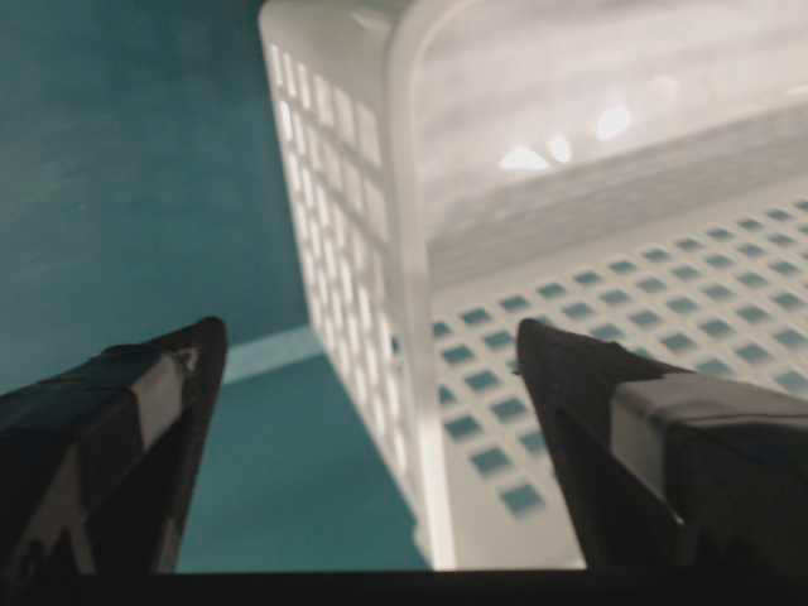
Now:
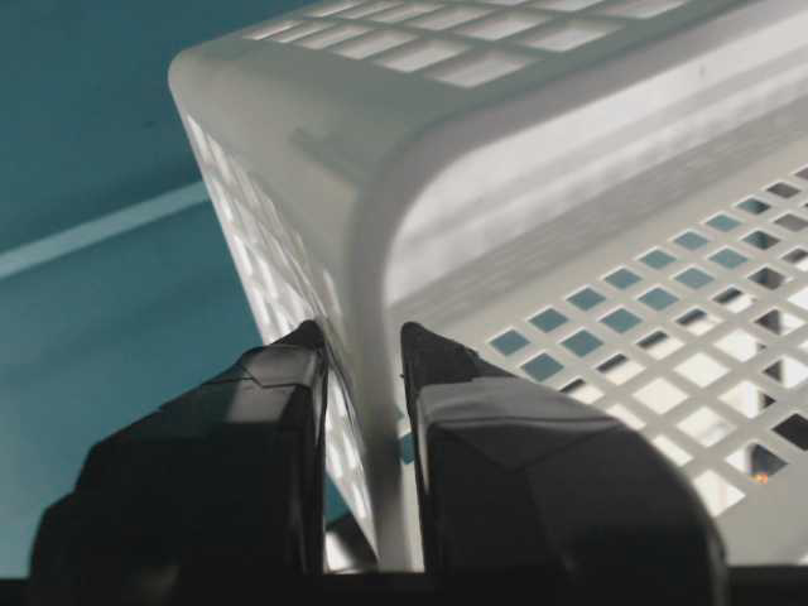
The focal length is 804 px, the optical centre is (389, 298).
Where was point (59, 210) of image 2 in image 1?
[268, 291]
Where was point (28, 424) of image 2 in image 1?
out of view
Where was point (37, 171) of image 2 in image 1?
[246, 221]
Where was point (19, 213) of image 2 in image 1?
[200, 292]
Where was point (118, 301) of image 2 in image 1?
[325, 443]
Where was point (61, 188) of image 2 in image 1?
[279, 255]
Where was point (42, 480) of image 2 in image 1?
out of view
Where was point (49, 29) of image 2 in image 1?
out of view
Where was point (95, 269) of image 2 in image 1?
[302, 392]
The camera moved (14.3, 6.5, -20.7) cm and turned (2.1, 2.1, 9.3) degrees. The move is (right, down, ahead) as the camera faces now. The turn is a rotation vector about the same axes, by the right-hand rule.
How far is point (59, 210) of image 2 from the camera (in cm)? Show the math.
Same point in image 1: (268, 291)
Lens distortion: small
Corrected for the turn = (268, 291) rotated by (-2.1, -2.1, -9.3) degrees = (241, 343)
Shift in x = 241 - 59 = 182 px
Pixels from centre = 241 - 389 = -148 px
Depth = (focal length * move right - pixels from centre * move ahead) / shift = (804 * 14.3 - (-148) * (-20.7)) / 182 = (11497.2 - 3063.6) / 182 = 8433.6 / 182 = 46.3 cm
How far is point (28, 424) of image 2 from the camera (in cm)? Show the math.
Same point in image 1: out of view, so can't triangulate
Depth ~ 48.6 cm
